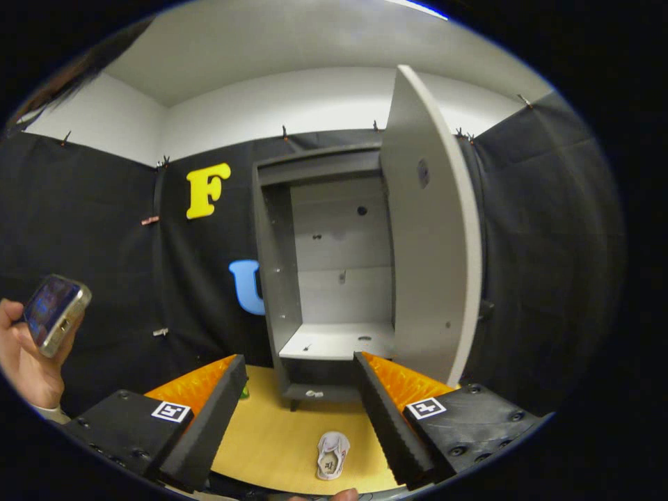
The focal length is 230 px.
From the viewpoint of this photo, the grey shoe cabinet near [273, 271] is 643 millimetres away.
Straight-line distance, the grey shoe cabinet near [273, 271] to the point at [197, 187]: 844 millimetres.
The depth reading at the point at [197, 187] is 1052 millimetres.
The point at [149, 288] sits 900 millimetres from the camera.
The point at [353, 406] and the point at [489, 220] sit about 1209 millimetres from each other.
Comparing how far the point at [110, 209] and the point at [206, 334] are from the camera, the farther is the point at [206, 334].
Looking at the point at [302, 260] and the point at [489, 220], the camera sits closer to the point at [302, 260].
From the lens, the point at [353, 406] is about 645 millimetres away.
